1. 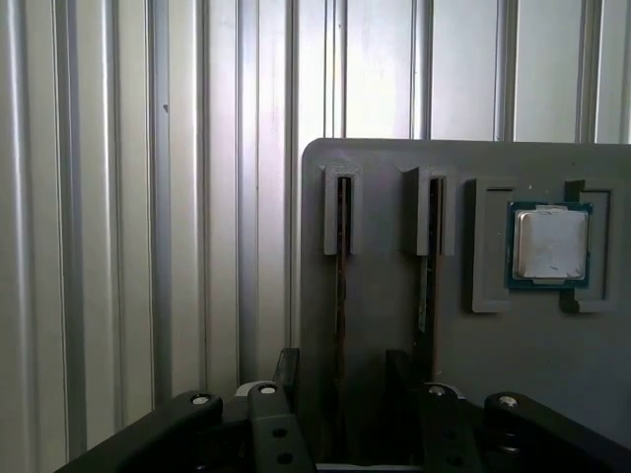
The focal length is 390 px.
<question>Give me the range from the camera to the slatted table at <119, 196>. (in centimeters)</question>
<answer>Roughly 17 centimeters.</answer>
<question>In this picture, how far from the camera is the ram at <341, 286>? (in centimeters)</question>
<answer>Roughly 16 centimeters.</answer>
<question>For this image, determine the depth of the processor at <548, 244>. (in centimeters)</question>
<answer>Roughly 16 centimeters.</answer>
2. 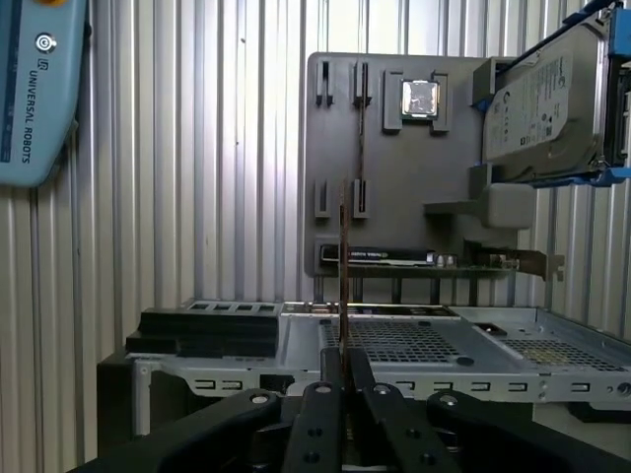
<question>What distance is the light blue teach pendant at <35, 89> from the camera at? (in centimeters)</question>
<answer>Roughly 33 centimeters.</answer>
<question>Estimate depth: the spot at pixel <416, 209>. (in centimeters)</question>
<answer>Roughly 38 centimeters.</answer>
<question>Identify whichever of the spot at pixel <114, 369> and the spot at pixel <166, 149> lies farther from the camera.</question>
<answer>The spot at pixel <166, 149>.</answer>
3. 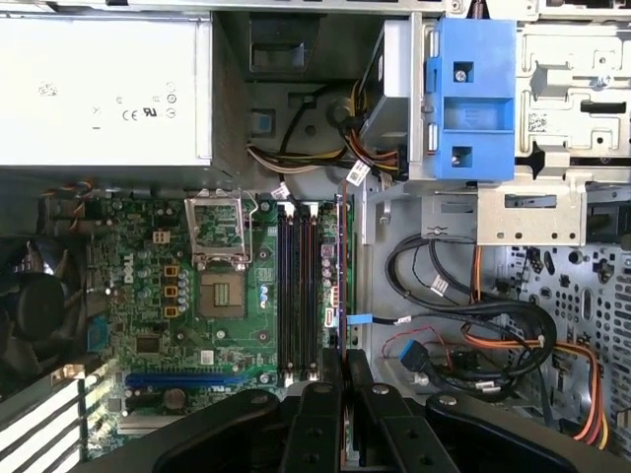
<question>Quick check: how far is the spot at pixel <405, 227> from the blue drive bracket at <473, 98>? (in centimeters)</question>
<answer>Roughly 18 centimeters.</answer>
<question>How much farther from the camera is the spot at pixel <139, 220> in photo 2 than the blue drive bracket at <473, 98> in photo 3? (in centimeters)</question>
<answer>18 centimeters.</answer>
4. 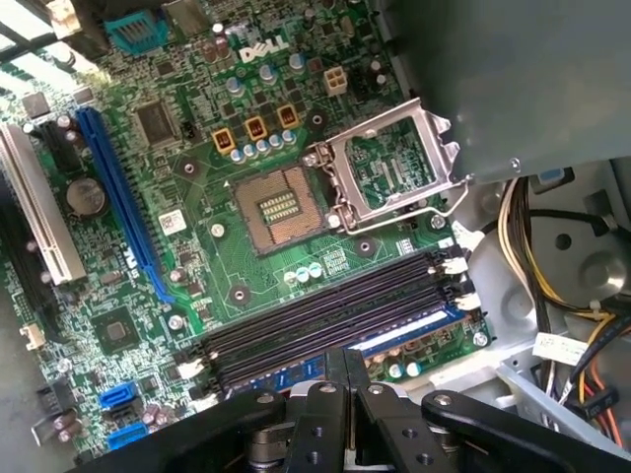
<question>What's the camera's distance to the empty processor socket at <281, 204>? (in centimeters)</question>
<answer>Roughly 22 centimeters.</answer>
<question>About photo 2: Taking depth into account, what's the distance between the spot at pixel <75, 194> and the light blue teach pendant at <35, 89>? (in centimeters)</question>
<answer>Roughly 10 centimeters.</answer>
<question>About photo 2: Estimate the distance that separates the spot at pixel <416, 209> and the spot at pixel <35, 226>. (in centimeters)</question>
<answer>Roughly 37 centimeters.</answer>
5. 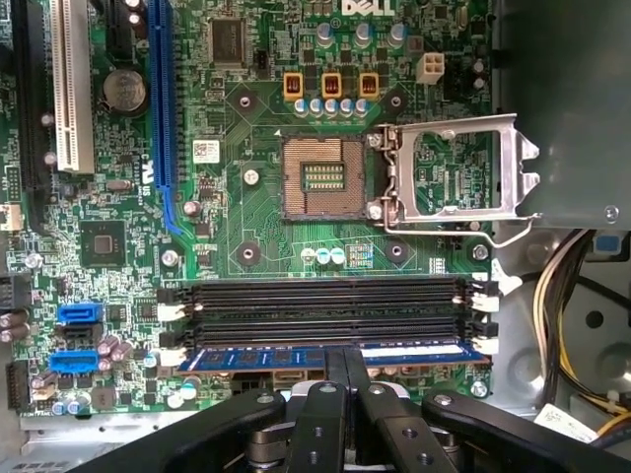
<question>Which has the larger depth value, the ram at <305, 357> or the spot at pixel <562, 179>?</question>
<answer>The ram at <305, 357>.</answer>
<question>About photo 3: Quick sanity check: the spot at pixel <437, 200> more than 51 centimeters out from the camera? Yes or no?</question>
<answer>No.</answer>
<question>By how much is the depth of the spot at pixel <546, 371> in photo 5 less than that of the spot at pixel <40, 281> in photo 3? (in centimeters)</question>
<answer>4 centimeters.</answer>
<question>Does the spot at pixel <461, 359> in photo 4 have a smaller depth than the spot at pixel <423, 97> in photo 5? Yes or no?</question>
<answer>No.</answer>
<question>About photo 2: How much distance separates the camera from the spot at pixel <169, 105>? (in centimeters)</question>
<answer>Roughly 37 centimeters.</answer>
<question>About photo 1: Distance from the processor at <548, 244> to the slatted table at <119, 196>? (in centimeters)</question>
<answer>Roughly 19 centimeters.</answer>
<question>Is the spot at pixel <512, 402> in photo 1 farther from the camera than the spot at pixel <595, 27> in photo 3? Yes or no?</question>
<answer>No.</answer>
